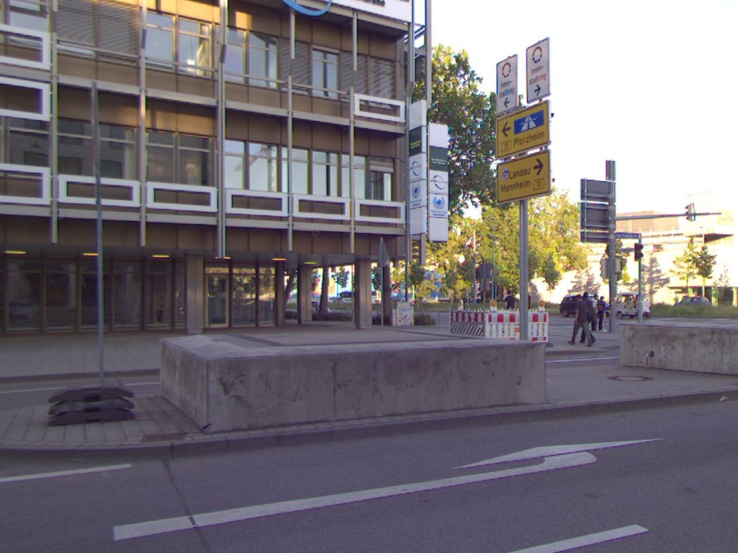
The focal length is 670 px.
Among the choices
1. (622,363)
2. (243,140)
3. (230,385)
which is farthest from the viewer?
(243,140)

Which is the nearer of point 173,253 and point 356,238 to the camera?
point 356,238

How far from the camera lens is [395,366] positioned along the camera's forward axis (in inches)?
284

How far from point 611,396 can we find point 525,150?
4.51 metres

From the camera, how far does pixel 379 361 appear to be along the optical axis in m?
7.15

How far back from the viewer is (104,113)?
24043mm

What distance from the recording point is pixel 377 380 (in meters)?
7.11

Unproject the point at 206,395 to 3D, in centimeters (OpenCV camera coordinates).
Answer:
(-148, 106, 649)

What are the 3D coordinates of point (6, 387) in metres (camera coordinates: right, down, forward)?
(-5.85, 1.75, 11.93)

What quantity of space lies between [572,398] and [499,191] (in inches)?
186

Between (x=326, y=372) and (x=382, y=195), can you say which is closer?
(x=326, y=372)

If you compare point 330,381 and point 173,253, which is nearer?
point 330,381

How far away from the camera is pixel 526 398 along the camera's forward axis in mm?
7793

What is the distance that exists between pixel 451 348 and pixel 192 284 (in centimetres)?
2199

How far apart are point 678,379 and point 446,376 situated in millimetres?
4138

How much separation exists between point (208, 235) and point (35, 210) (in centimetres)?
542

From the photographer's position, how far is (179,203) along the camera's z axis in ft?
78.6

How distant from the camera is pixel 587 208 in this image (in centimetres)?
2967

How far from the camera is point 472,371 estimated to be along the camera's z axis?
7.53m

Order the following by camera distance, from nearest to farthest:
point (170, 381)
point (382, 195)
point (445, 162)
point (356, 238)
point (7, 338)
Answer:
1. point (170, 381)
2. point (7, 338)
3. point (356, 238)
4. point (382, 195)
5. point (445, 162)

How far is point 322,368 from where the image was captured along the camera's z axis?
690 centimetres

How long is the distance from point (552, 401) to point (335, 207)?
20661 millimetres

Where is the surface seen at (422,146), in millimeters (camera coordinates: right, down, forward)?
(2157, -4941, 26718)
